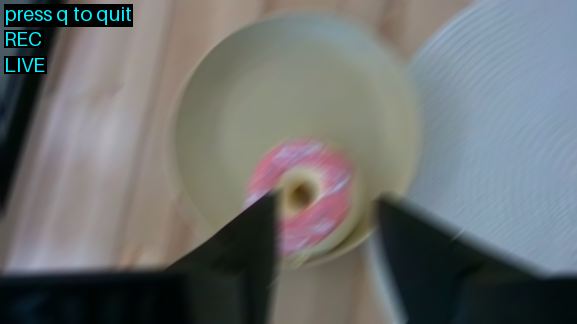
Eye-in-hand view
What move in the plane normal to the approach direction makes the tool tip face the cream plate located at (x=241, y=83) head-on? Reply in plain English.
The end effector points straight at the cream plate located at (x=241, y=83) after shifting 64 millimetres to the left and 20 millimetres up.
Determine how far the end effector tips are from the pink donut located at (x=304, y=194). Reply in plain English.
Measured at the fingertips, my distance to the pink donut located at (x=304, y=194) is 117 millimetres.
